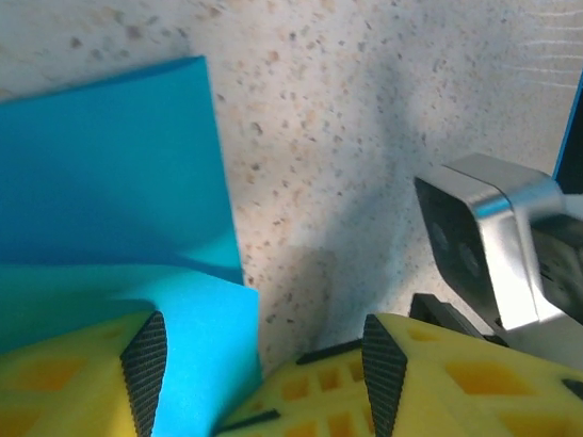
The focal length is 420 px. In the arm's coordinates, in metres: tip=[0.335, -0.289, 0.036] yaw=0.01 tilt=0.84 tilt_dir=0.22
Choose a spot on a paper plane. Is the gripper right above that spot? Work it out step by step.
Paper plane: at (76, 204)
Where the gripper would land: (203, 295)
Error right in the picture ≈ -0.028 m
Error up in the picture ≈ 0.033 m
Picture right, in the arm's axes = (cos(yaw), sin(yaw)) = (cos(0.01), sin(0.01)) = (1.000, 0.010)
Picture up, in the arm's axes = (-sin(yaw), cos(yaw)) = (-0.010, 1.000)
Move = error right · picture right + error up · picture up = -0.028 · (1.000, 0.010) + 0.033 · (-0.010, 1.000) = (-0.028, 0.033) m
Target = tip + move = (0.335, -0.289) + (-0.028, 0.033) = (0.307, -0.256) m
Length of the move = √((-0.028)² + 0.033²) = 0.043 m
Lined up (within 0.02 m)? 0.043 ≥ 0.02, so no
